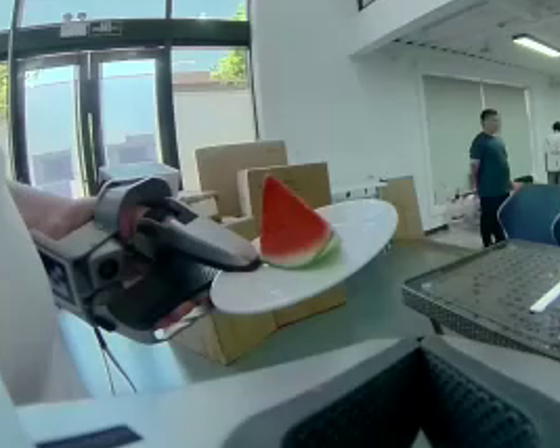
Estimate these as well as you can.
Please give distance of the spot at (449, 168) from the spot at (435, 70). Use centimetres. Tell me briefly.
Best guess: 150 centimetres.

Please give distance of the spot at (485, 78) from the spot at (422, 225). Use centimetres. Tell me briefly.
Best guess: 273 centimetres.

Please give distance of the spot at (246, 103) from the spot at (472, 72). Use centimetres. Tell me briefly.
Best guess: 347 centimetres.

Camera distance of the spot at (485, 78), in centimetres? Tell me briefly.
403 centimetres.

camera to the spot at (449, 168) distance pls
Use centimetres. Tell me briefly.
416 centimetres from the camera.

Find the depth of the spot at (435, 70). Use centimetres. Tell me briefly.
Roughly 382 centimetres.

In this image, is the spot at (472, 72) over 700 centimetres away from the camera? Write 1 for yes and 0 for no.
0

